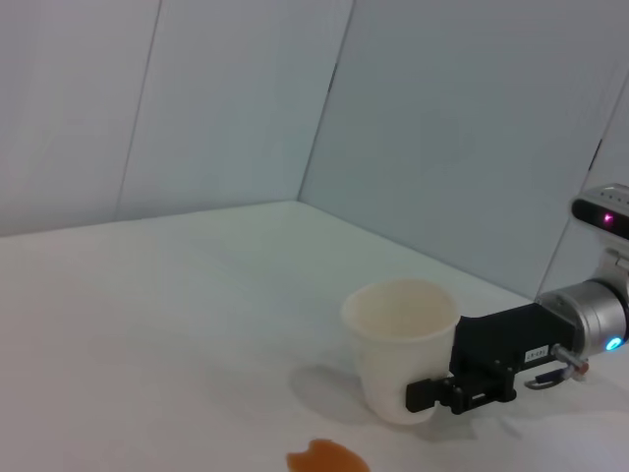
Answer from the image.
the cup at (398, 339) / the point at (359, 386) distance: 0.090 meters.
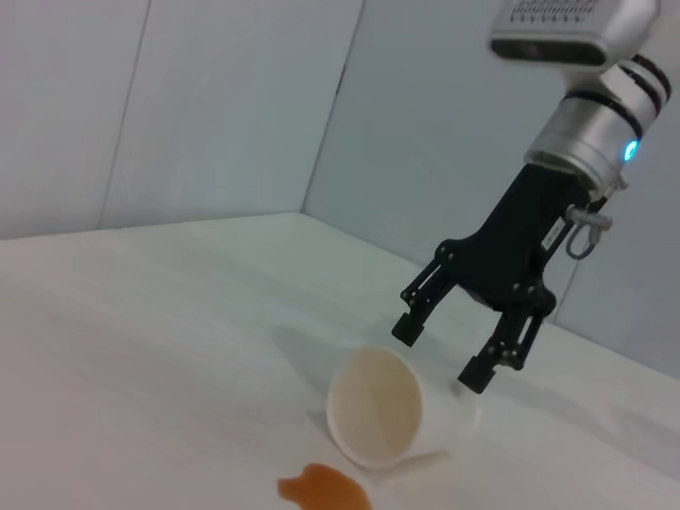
the tipped white paper cup at (388, 408) / the point at (259, 200) distance: 0.517 meters.
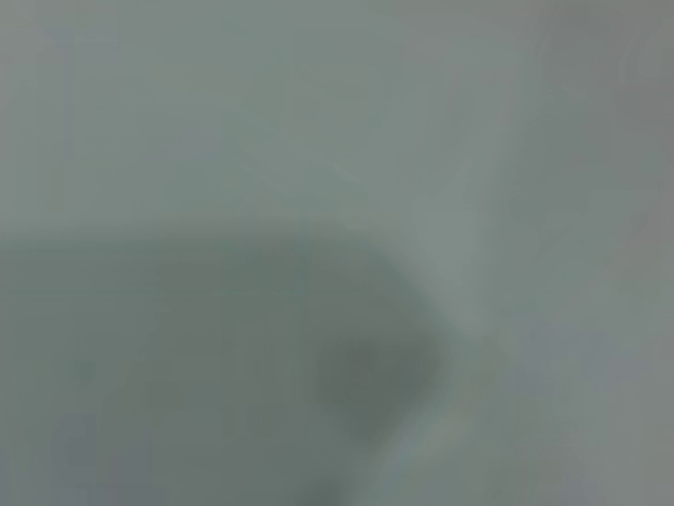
the point at (389, 129) / the point at (378, 316) distance: 0.031 meters.
